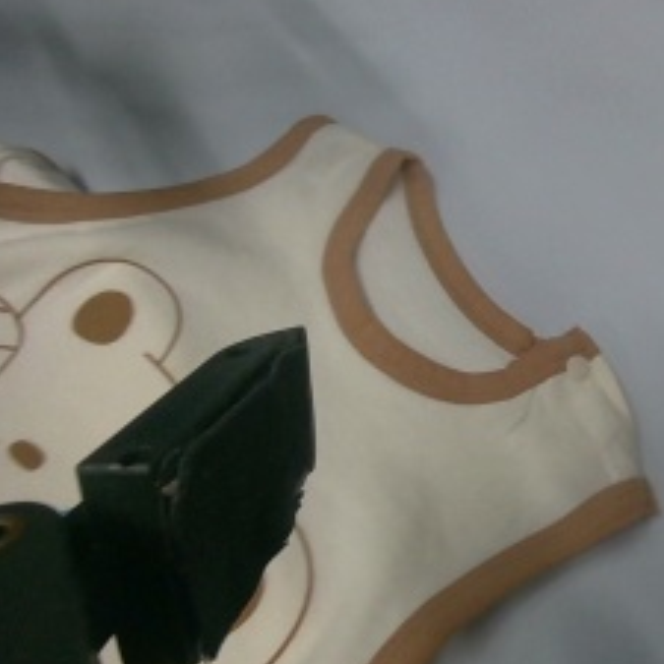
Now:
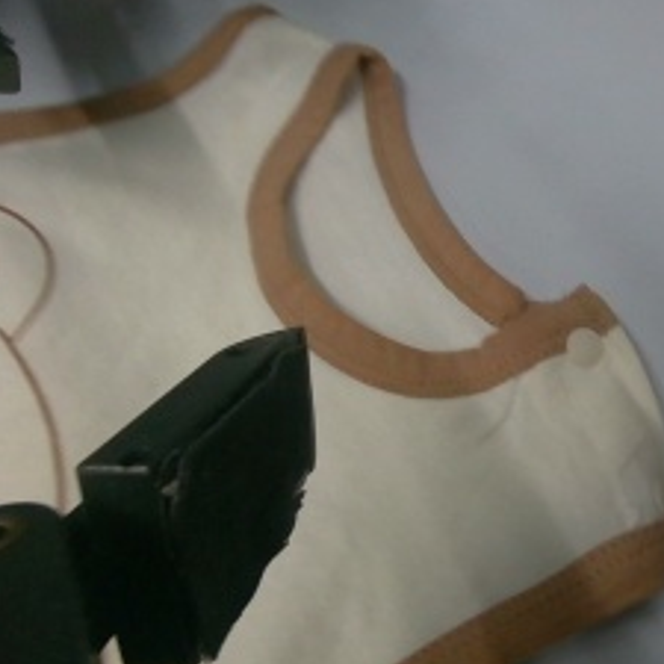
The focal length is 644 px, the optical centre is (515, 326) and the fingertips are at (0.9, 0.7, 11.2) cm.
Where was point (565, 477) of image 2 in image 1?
[567, 455]
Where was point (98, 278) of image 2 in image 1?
[216, 318]
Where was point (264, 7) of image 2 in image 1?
[327, 118]
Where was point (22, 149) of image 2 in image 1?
[148, 220]
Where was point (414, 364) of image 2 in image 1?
[457, 381]
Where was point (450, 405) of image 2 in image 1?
[485, 408]
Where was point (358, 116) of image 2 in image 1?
[400, 202]
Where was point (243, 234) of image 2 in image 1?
[321, 287]
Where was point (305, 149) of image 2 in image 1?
[362, 224]
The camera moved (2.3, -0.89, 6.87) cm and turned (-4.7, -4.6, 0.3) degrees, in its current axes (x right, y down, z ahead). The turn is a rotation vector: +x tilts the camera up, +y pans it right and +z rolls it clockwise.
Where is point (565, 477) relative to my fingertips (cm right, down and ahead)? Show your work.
In image 1: (567, 455)
Lens distortion: small
Without the rotation = (567, 455) rotated by (4.7, 4.6, -0.3) degrees = (619, 401)
Parallax in y = 401 − 477 = -76 px
Pixels from centre = 401 − 326 = 75 px
Depth = (focal length × move down − pixels from centre × move ahead) / parallax = (644 × (-0.89) − 75 × 6.87) / (-76) = (-573.16 − 515.25) / (-76) = -1088.41 / (-76) = 14.3 cm
Right of the camera = (x − centre x) × depth / focal length = (565 − 515) × 14.3 / 644 = 1.1 cm
Down from the camera = (y − centre y) × depth / focal length = (477 − 326) × 14.3 / 644 = 3.4 cm
From the fingertips = (right, down, depth) − fingertips = (1.1, 3.4, 14.3) − (0.9, 0.7, 11.2) = (0.2, 2.7, 3.1) cm
Is that point where the fingertips would close? no
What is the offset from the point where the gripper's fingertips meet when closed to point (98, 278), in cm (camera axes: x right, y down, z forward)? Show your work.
In image 1: (216, 318)
Lens distortion: small
Without the rotation = (216, 318) rotated by (4.7, 4.6, -0.3) degrees = (275, 267)
Parallax in x = 275 − 98 = 177 px
Pixels from centre = 275 − 515 = -240 px
Depth = (focal length × move right − pixels from centre × move ahead) / parallax = (644 × 2.3 − (-240) × 6.87) / 177 = (1481.2 − (-1648.8)) / 177 = 3130 / 177 = 17.7 cm
Right of the camera = (x − centre x) × depth / focal length = (98 − 515) × 17.7 / 644 = -11.5 cm
Down from the camera = (y − centre y) × depth / focal length = (278 − 326) × 17.7 / 644 = -1.3 cm
From the fingertips = (right, down, depth) − fingertips = (-11.5, -1.3, 17.7) − (0.9, 0.7, 11.2) = (-12.4, -2.0, 6.5) cm
Is that point where the fingertips would close? no
